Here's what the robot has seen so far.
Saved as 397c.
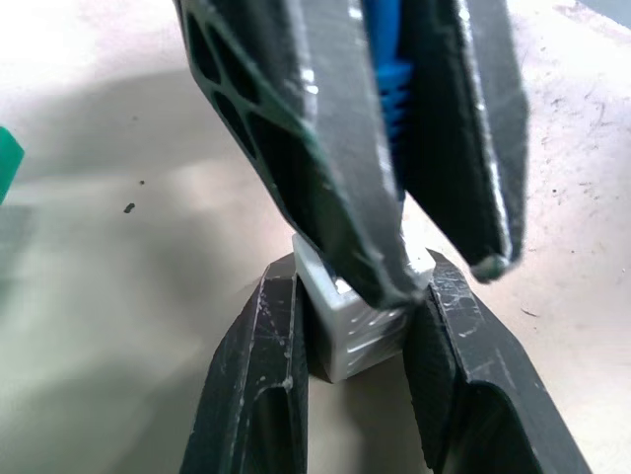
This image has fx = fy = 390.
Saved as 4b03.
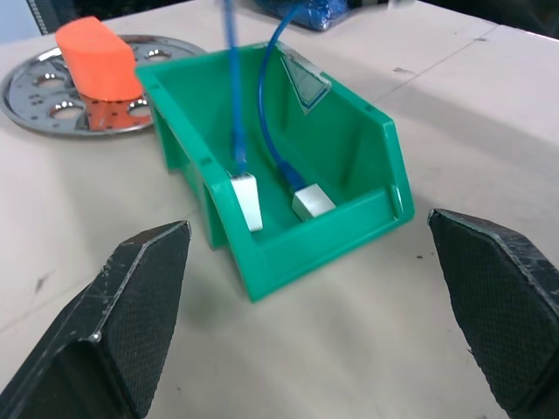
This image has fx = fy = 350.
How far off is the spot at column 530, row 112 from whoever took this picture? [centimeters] 38
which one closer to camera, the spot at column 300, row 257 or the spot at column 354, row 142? spot at column 300, row 257
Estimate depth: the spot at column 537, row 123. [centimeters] 36
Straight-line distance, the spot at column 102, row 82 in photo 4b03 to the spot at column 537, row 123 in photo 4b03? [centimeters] 45
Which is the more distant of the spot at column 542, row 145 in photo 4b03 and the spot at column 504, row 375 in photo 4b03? spot at column 542, row 145 in photo 4b03
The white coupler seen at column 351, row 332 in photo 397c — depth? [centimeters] 7
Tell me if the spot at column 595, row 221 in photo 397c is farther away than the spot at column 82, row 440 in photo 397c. Yes.
